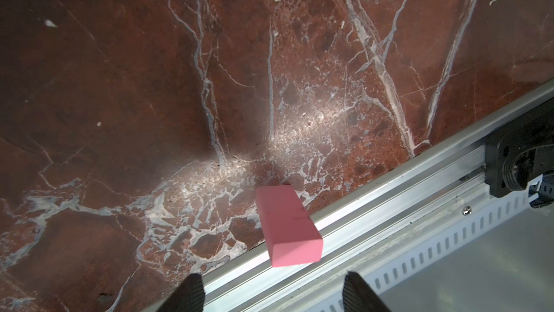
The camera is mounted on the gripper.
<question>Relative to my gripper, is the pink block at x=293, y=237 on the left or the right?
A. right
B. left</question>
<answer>A.</answer>
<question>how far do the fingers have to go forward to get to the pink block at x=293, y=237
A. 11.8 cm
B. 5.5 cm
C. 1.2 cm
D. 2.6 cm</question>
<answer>D.</answer>
